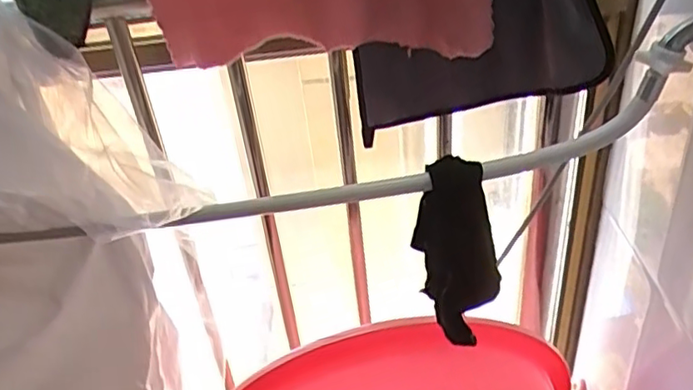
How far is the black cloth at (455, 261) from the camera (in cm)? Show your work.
Endpoints: (439, 158), (471, 346)
Physical size ≈ 18.2 cm
Size in pixels = √((471 - 439)² + (346 - 158)²) = 191 px
Focal length ≈ 620 px
Distance = focal length · physical size / size in pixels = 620 · 18.2 / 191 = 59.1 cm
